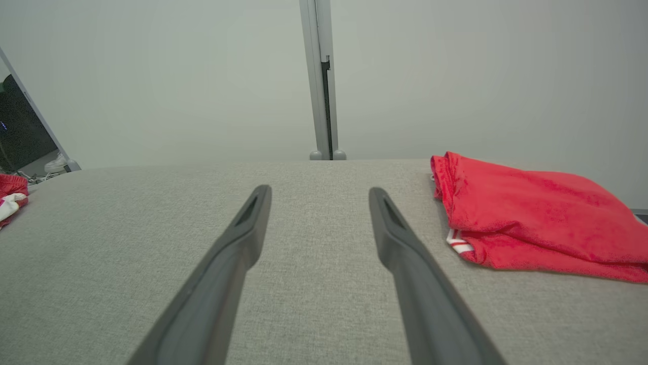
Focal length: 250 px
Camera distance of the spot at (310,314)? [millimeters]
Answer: Roughly 208 mm.
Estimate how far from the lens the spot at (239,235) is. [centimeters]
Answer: About 7.9 cm.
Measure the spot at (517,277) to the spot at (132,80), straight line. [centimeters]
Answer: ~95.6 cm
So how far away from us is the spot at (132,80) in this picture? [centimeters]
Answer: Around 69.5 cm.
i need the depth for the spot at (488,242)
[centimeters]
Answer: Roughly 23.9 cm from the viewpoint.
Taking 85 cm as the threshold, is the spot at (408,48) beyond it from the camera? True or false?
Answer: false
